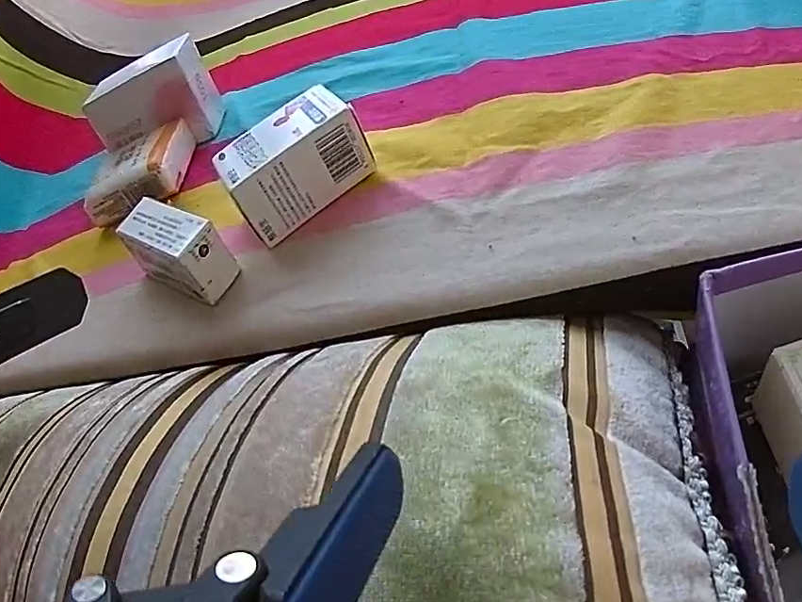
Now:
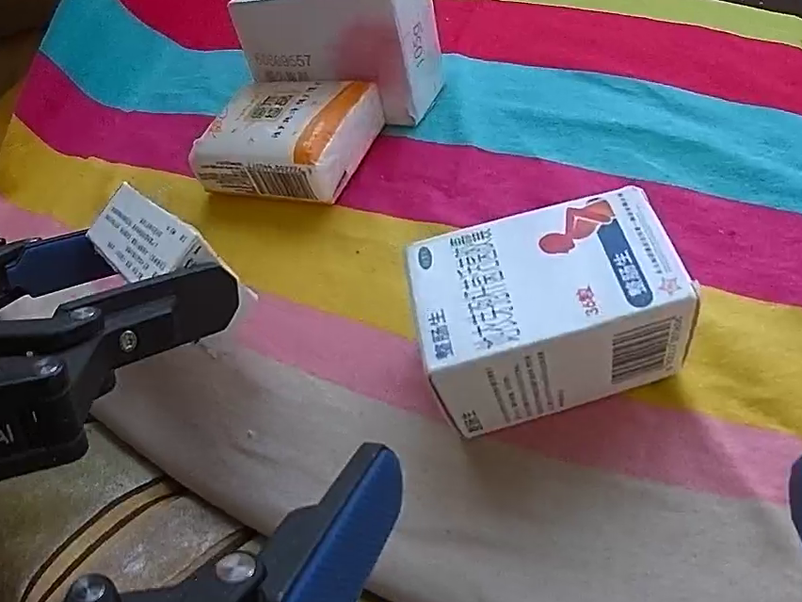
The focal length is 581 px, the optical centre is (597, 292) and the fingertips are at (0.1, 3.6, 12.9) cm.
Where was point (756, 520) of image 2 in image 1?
[433, 212]
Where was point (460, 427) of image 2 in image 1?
[265, 240]
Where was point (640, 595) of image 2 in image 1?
[375, 271]
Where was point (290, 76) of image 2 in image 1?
[131, 138]
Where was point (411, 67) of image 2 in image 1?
[201, 100]
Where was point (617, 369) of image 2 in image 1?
[331, 170]
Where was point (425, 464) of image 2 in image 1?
[252, 269]
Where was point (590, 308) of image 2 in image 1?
[298, 134]
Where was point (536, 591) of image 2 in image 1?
[318, 294]
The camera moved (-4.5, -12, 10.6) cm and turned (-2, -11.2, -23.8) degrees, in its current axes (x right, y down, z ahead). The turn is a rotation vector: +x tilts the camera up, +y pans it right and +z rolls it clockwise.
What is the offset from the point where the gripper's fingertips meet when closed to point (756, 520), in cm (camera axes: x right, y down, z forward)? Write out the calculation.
Same point in image 1: (433, 212)
Lens distortion: too large to triangulate
Depth by eye ≈ 14.2 cm
Right of the camera ≈ 4.2 cm
Down from the camera ≈ 6.1 cm
Offset = (right, down, depth) - fingertips = (4.2, 6.1, 14.2) - (0.1, 3.6, 12.9) = (4.1, 2.5, 1.3) cm
Would the fingertips close on that exact spot? no
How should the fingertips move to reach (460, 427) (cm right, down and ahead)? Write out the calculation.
Same point in image 1: (265, 240)
Lens distortion: too large to triangulate
Depth by eye ≈ 14.9 cm
Right of the camera ≈ -3.7 cm
Down from the camera ≈ 3.6 cm
Offset = (right, down, depth) - fingertips = (-3.7, 3.6, 14.9) - (0.1, 3.6, 12.9) = (-3.8, 0.0, 2.0) cm
Would the fingertips close on that exact spot? no
